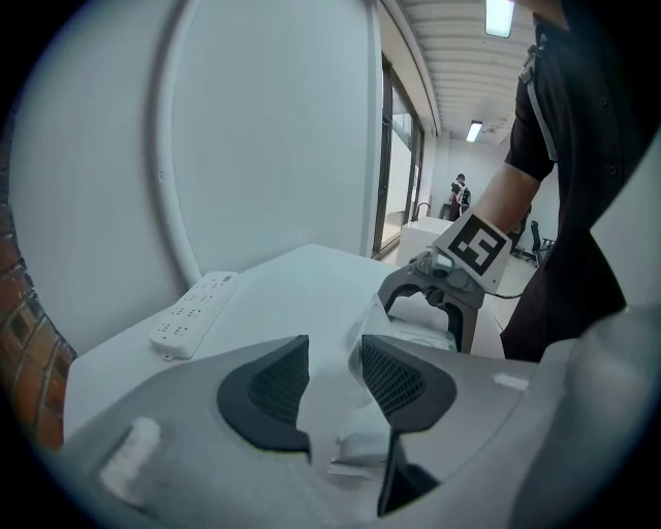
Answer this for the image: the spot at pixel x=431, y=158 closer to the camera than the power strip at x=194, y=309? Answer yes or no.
no
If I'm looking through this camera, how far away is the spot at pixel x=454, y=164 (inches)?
approx. 115.2 in
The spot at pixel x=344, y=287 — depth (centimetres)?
approx. 35.2 cm
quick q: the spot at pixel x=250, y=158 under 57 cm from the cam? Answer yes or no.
yes
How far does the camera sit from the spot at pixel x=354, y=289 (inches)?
approx. 13.6 in
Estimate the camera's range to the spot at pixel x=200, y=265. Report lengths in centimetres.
approx. 32.3 cm
